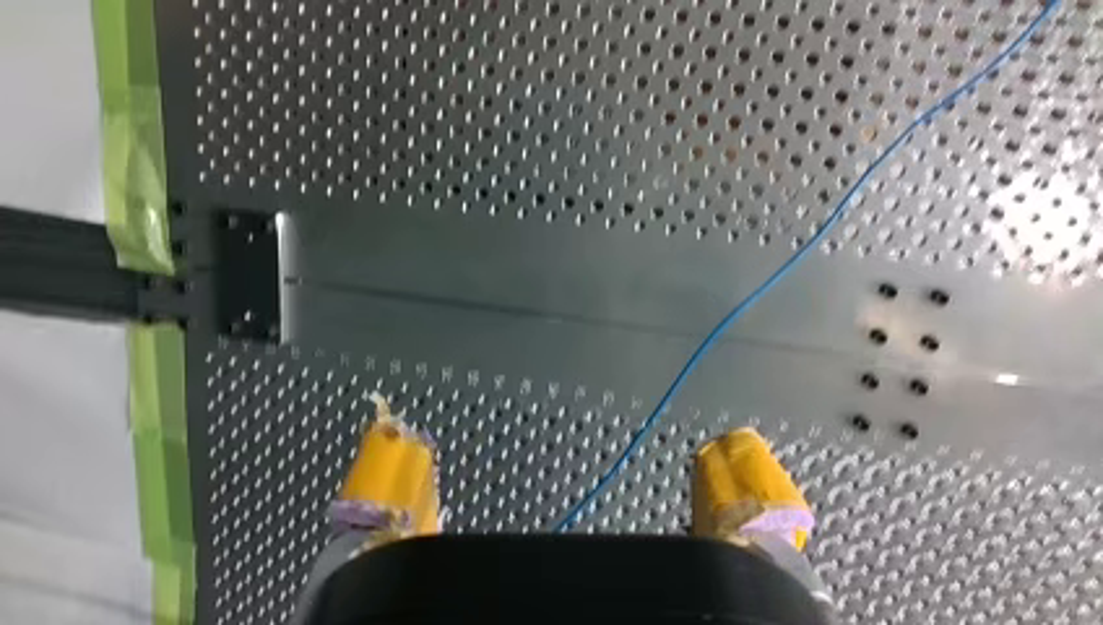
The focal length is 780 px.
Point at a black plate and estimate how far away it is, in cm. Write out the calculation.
Pixel: (245, 277)
Opposite edges: (245, 212), (245, 339)
Span in pixels = 339 - 212 = 127 px
Physical span ≈ 9.5 cm
Distance = focal length · physical span / span in pixels = 780 · 9.5 / 127 = 58.3 cm
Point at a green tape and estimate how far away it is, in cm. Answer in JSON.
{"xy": [128, 157], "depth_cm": 57.5}
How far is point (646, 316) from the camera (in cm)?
52.8
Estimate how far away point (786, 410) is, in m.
0.524
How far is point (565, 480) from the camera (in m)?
0.572
